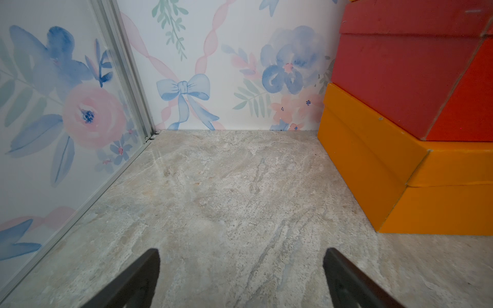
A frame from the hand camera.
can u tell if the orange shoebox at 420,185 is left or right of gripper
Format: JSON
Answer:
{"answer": "right"}
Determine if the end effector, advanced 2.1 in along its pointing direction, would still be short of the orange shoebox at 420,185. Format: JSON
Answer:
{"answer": true}
